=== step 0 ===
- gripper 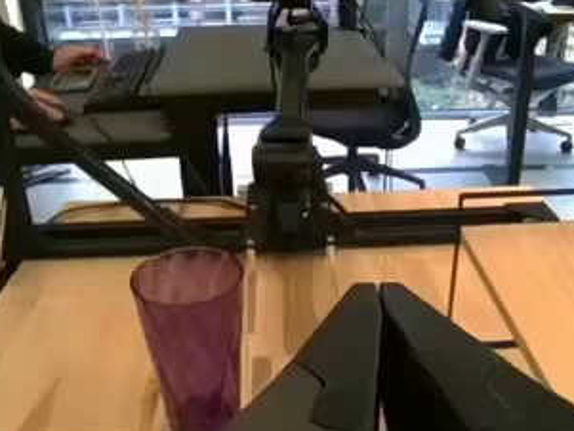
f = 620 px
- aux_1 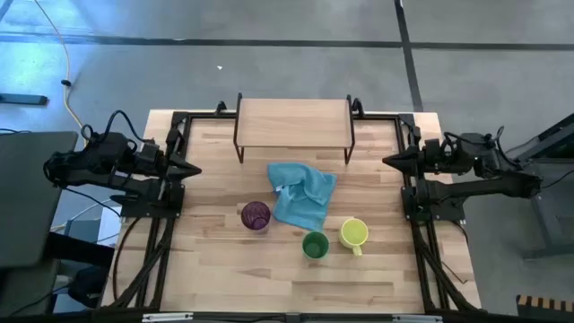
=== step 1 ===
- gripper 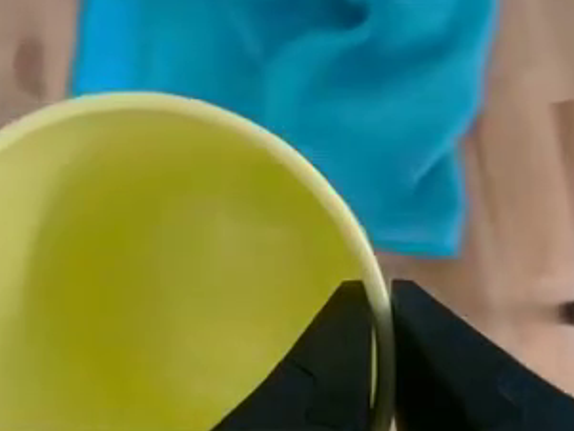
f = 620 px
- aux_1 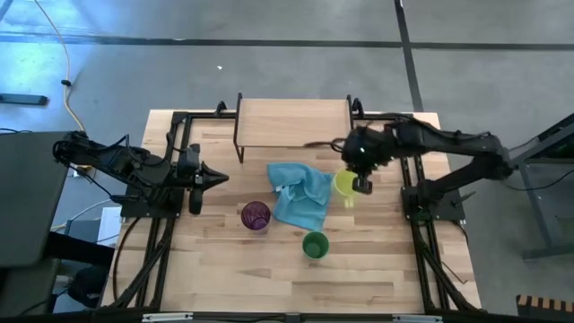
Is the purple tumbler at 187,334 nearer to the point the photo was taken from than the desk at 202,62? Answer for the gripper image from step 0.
Yes
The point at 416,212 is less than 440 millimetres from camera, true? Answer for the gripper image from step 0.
No
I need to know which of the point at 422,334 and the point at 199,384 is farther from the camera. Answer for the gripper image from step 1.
The point at 199,384
